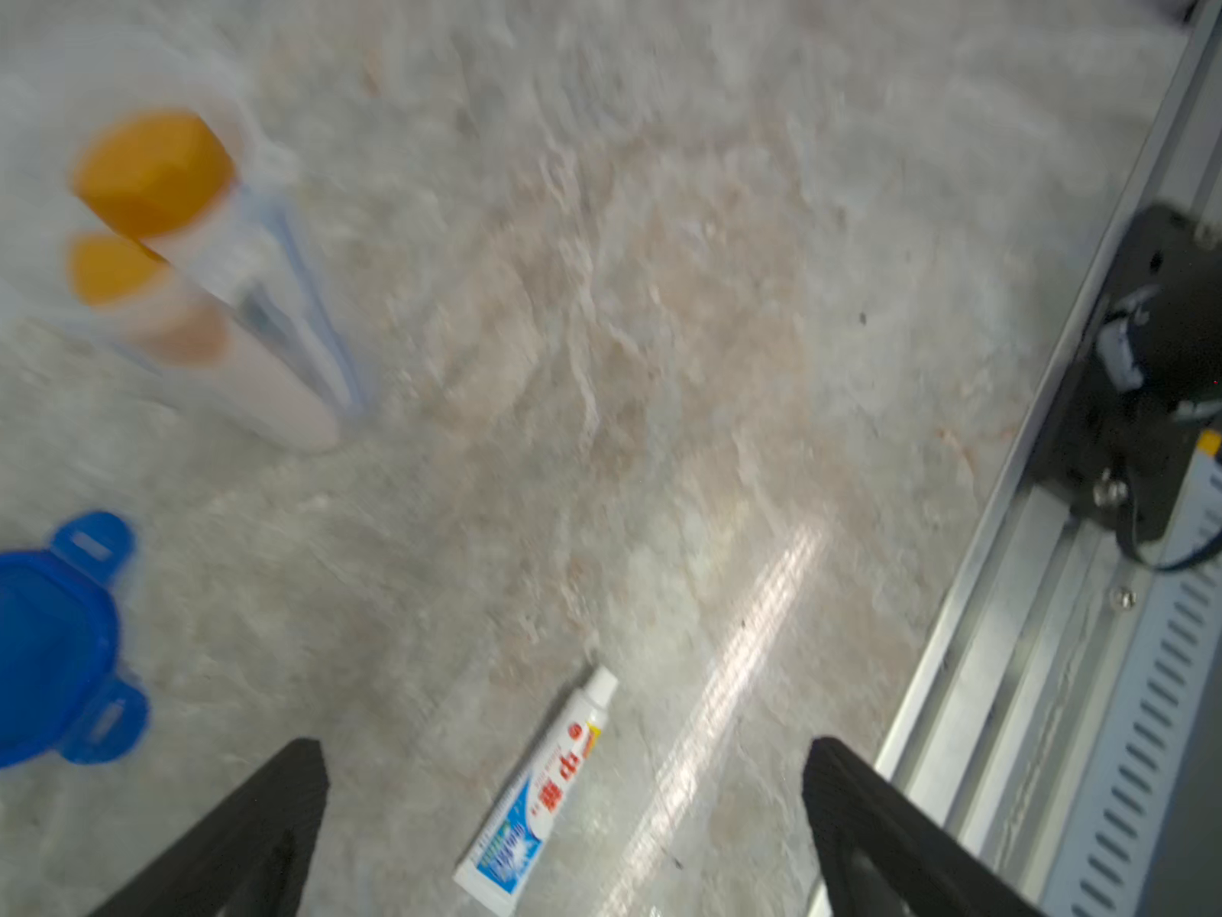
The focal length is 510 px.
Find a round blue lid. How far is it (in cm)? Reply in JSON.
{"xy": [4, 659], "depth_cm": 22.3}
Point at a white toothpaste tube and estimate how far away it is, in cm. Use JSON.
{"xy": [543, 786], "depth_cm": 21.8}
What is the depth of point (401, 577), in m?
0.246
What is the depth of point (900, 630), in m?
0.255
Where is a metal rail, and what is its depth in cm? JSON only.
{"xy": [1036, 634], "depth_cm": 25.9}
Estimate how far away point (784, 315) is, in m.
0.290
